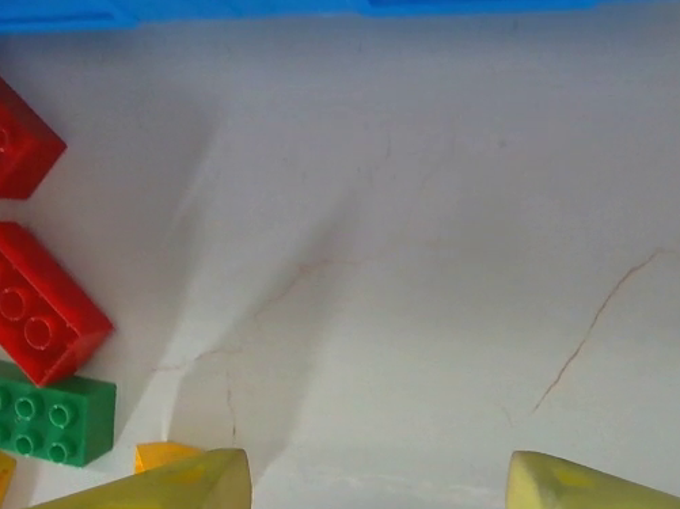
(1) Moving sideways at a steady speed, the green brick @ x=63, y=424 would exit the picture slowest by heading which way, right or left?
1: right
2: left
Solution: 1
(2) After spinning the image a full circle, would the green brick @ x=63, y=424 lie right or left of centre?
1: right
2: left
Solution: 2
